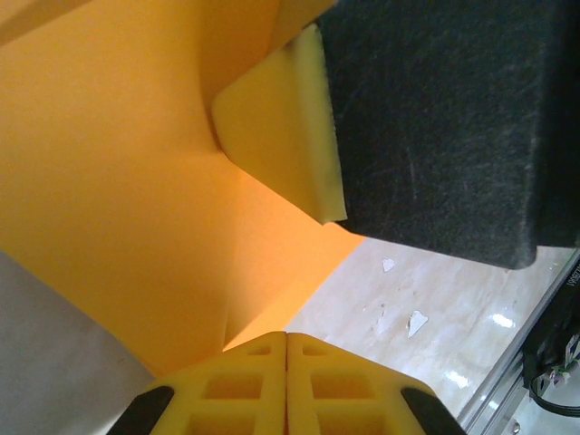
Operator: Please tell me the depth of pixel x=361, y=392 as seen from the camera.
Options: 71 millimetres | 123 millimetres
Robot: 71 millimetres
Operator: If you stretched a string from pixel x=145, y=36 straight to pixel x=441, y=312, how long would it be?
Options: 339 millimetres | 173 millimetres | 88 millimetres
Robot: 173 millimetres
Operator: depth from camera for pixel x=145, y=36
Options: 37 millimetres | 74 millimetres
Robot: 74 millimetres
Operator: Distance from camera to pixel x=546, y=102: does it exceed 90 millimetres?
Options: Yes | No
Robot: No
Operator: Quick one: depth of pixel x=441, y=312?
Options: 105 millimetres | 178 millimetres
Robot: 178 millimetres
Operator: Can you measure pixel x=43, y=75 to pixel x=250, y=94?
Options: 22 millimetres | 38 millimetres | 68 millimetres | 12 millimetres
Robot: 38 millimetres
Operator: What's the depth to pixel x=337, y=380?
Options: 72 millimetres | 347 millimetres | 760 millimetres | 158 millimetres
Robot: 72 millimetres
